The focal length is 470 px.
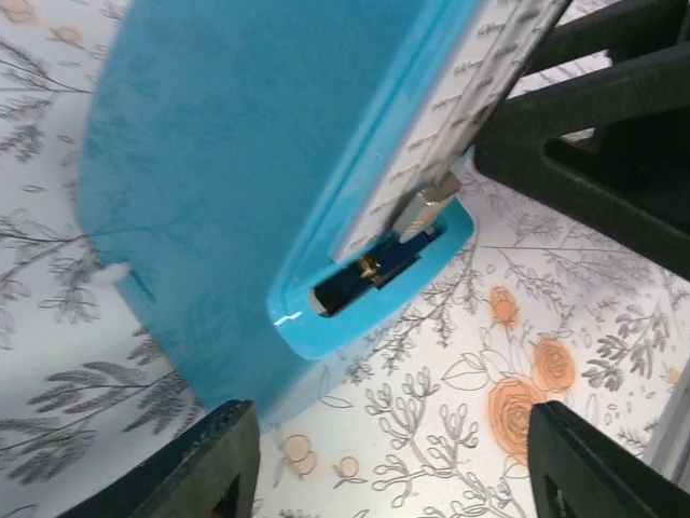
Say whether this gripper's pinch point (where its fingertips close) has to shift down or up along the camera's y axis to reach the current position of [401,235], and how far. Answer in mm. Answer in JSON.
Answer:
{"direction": "up", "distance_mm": 40}

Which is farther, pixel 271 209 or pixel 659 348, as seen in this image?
pixel 659 348

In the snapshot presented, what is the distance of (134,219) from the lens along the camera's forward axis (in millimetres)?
137

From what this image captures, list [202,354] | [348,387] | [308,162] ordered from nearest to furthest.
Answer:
[308,162]
[202,354]
[348,387]

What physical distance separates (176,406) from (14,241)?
73 millimetres

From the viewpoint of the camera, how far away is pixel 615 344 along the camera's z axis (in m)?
0.26

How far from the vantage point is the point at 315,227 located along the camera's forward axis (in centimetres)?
9.5

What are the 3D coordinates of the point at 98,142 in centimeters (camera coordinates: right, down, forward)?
(-6.7, -3.2, 13.3)

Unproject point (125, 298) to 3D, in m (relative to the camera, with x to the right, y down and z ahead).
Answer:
(-0.072, 0.013, 0.160)

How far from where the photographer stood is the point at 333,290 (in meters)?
0.12

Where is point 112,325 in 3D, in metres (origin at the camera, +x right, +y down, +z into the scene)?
(-0.074, 0.021, 0.156)

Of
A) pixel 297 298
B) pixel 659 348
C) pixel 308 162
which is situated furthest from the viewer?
pixel 659 348

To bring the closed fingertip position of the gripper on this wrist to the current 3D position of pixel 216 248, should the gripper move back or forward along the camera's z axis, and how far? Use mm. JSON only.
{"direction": "forward", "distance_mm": 23}

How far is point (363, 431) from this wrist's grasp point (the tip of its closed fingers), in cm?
8.5

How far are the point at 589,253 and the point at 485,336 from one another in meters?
0.12

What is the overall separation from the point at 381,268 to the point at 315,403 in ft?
0.23

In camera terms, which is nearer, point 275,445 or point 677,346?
point 275,445

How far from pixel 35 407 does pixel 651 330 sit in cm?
31.5

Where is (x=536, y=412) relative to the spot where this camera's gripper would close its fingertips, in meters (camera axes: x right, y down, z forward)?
(0.027, -0.004, -0.007)

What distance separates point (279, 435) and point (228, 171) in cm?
9.8

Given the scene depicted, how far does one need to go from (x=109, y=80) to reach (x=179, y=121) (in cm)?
2.6

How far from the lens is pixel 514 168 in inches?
4.10

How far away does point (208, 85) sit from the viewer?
10.0cm

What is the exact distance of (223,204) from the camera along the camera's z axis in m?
0.11

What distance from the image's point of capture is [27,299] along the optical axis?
0.493ft

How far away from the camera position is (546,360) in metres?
0.23

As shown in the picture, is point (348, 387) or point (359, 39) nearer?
point (359, 39)
